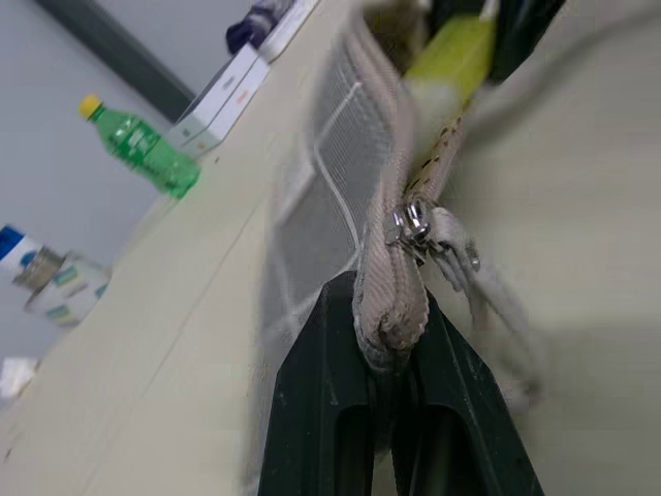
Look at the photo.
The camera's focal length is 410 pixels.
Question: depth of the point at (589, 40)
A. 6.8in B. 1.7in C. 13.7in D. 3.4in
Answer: A.

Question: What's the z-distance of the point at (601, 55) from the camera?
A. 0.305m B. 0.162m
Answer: B.

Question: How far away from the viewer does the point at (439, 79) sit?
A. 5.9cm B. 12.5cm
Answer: B.

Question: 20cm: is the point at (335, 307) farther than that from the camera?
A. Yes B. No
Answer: B.

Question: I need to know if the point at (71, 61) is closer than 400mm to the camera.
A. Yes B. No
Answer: B.

